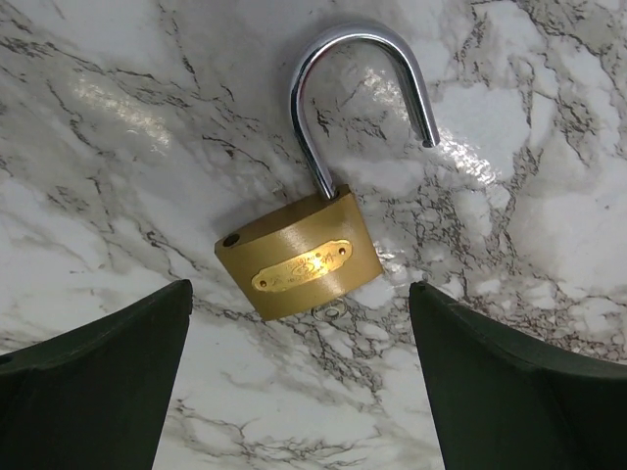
the surface at (24,136) z distance from camera ... 15cm
the surface at (129,102) distance from viewpoint ... 14cm
d(the surface at (105,86), the surface at (24,136)) ... 4cm
the surface at (286,424) camera distance ... 28cm
z offset the surface at (295,332) from the surface at (105,86) ... 9cm
estimated depth of the surface at (43,322) ... 20cm
range to the surface at (312,139) ... 16cm
Distance (the surface at (312,139), the surface at (286,424)) ... 21cm
